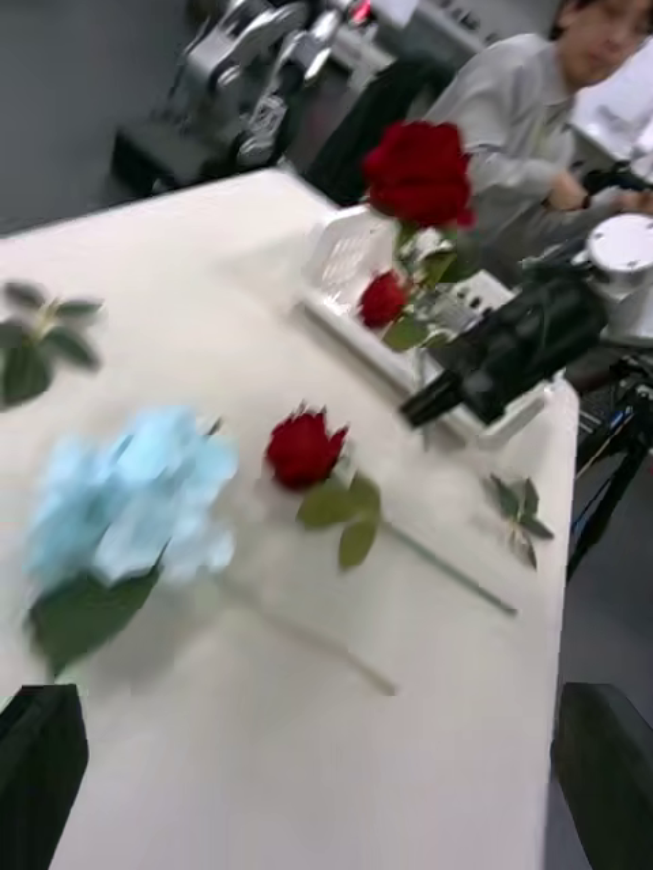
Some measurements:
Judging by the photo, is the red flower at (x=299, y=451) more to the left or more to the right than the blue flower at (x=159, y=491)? right
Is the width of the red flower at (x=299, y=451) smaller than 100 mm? yes
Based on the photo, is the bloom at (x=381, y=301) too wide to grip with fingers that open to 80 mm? no
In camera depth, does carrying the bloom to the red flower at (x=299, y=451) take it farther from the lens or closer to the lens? closer
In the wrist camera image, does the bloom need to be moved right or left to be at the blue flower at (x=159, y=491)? left
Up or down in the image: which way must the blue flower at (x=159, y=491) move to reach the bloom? up
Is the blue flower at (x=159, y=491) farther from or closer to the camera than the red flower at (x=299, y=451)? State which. closer
